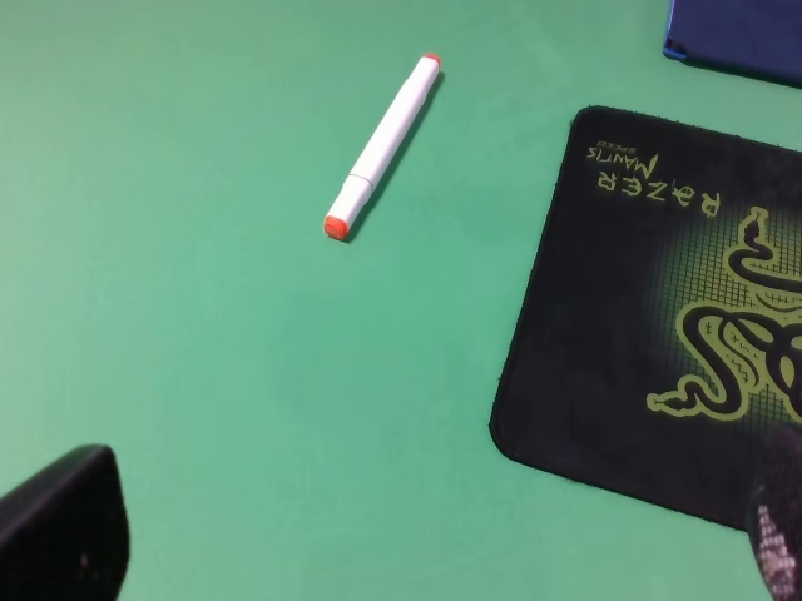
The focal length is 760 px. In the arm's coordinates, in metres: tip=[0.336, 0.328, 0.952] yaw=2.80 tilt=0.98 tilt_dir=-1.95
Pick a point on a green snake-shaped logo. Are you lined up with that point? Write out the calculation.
Green snake-shaped logo: pixel (747, 347)
Spot straight below the gripper: below the image
Error right in the image: about 0.188 m
Error up in the image: about 0.155 m
Image right, in the arm's axes = (cos(yaw), sin(yaw)) = (cos(2.80), sin(2.80)) = (-0.942, 0.335)
Image up, in the arm's axes = (-sin(yaw), cos(yaw)) = (-0.335, -0.942)
Move = error right * image right + error up * image up = 0.188 * (-0.942, 0.335) + 0.155 * (-0.335, -0.942) = (-0.229, -0.083) m
Target = tip + move = (0.336, 0.328) + (-0.229, -0.083) = (0.107, 0.245) m
Distance to move = sqrt((-0.229)^2 + (-0.083)^2) = 0.244 m
Lined up (within 0.02 m)? 0.244 >= 0.02, so no
